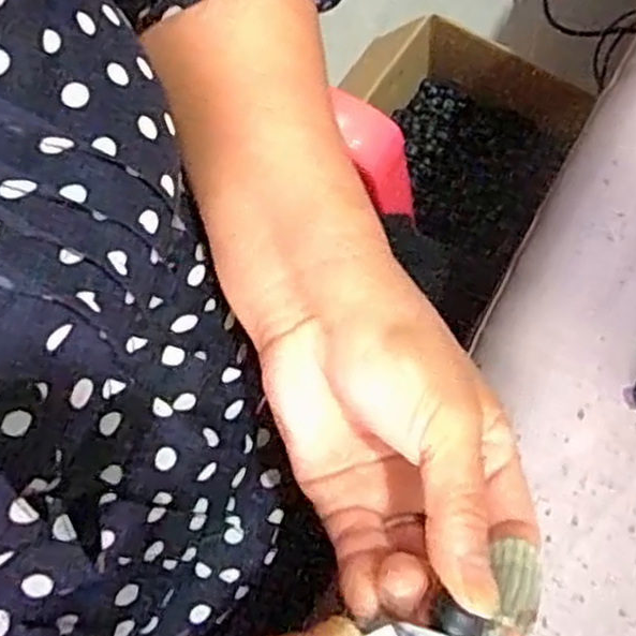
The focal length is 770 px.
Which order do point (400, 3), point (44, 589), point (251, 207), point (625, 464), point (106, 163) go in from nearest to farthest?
point (106, 163) < point (44, 589) < point (251, 207) < point (625, 464) < point (400, 3)

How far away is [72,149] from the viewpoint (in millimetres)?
218

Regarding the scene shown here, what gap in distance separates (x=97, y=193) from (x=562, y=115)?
0.639m

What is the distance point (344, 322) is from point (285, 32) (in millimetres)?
128

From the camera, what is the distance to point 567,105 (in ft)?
2.458

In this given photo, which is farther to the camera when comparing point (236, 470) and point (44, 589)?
point (236, 470)

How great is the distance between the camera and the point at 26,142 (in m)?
0.211

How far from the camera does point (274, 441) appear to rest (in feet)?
1.165

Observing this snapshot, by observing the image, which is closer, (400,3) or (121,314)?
(121,314)

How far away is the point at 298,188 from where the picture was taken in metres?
0.279

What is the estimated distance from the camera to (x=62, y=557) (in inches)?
9.87

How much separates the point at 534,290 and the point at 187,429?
15.5cm

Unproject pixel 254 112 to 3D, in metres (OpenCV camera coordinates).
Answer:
(-0.024, -0.078, 0.289)

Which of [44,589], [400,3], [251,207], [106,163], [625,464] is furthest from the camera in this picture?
[400,3]

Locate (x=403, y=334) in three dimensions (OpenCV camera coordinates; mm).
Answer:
(28, 5, 255)

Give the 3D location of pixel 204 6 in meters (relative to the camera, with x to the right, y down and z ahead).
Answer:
(-0.045, -0.124, 0.299)

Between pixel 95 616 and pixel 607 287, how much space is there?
236 mm

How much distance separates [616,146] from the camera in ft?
1.134

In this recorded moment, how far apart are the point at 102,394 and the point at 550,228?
201 mm

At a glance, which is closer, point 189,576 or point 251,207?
point 251,207

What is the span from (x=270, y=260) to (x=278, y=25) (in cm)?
10.1

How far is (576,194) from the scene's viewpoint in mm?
342

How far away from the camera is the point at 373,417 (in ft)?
0.846
